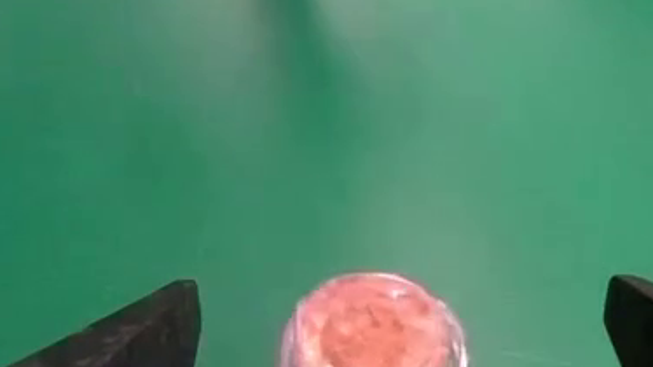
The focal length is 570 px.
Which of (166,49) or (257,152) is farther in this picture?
(166,49)

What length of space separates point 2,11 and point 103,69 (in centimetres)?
8.8

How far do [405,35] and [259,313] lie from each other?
0.474 feet

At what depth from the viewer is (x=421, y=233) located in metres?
0.188

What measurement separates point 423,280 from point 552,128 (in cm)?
8.2

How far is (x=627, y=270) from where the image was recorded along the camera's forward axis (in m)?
0.171

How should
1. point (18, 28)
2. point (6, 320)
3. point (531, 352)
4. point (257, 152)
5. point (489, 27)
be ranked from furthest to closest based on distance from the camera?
point (18, 28) → point (489, 27) → point (257, 152) → point (6, 320) → point (531, 352)

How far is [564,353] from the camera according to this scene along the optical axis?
0.157m

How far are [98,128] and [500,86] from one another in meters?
0.166

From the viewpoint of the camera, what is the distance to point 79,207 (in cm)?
21.3

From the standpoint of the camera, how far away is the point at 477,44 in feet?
0.809

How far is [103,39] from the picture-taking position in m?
0.280

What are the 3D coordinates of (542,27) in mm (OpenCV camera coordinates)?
(95, -69, 249)

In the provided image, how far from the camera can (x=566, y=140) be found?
206 mm

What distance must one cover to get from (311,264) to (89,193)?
0.093 metres

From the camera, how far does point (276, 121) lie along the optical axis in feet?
0.754

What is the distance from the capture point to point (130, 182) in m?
0.218

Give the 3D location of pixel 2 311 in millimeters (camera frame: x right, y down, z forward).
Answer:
(-107, 43, 188)

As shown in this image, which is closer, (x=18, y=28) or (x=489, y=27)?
(x=489, y=27)

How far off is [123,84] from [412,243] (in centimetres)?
15.2

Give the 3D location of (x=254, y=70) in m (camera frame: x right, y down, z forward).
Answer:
(-0.031, -0.049, 0.252)

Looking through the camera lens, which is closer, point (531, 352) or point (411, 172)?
point (531, 352)

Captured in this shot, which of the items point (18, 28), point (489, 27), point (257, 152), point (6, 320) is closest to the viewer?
point (6, 320)
